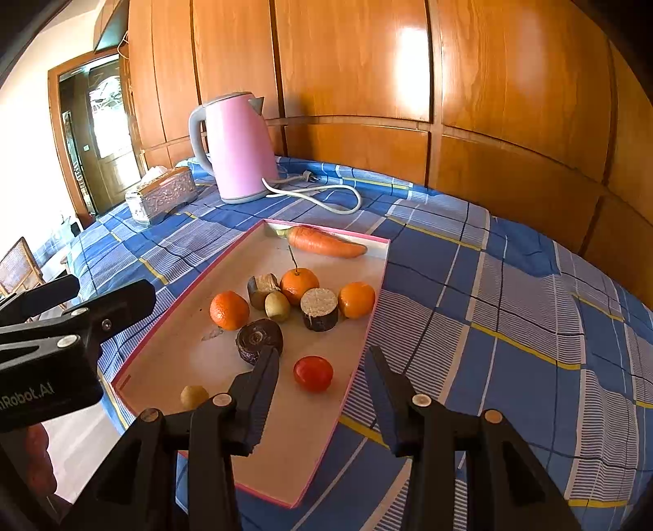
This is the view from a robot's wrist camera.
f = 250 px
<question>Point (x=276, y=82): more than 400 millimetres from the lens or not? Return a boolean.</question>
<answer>True</answer>
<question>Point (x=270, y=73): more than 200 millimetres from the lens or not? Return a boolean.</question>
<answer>True</answer>
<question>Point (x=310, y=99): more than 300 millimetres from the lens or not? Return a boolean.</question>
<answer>True</answer>
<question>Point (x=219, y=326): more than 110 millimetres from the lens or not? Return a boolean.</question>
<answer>True</answer>
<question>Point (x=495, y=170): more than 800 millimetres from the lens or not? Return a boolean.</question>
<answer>False</answer>
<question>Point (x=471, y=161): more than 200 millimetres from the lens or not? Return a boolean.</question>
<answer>True</answer>
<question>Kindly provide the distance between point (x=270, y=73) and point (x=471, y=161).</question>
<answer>Straight line: 534 millimetres.</answer>
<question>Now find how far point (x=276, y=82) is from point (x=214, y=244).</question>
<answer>Straight line: 471 millimetres.</answer>
